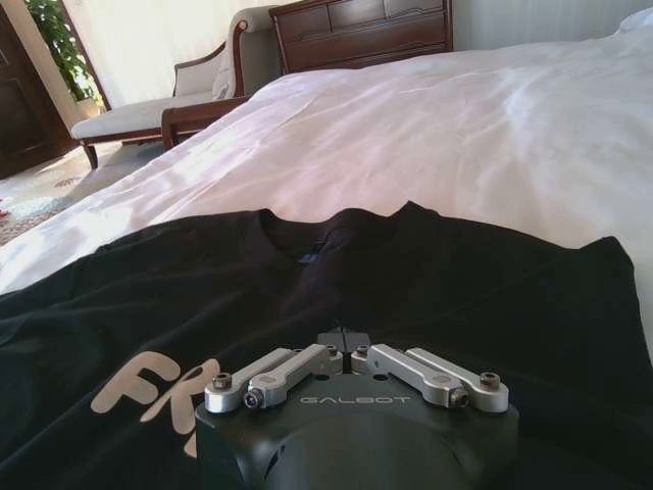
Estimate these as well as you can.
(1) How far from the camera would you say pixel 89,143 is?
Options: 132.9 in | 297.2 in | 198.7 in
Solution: 132.9 in
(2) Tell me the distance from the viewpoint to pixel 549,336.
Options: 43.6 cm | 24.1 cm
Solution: 24.1 cm
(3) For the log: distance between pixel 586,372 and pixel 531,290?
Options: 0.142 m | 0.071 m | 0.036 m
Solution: 0.071 m
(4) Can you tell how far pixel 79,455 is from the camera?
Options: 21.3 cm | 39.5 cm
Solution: 21.3 cm
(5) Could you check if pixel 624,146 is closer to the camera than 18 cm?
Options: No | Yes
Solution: No
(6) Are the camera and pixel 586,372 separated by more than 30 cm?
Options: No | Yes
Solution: No
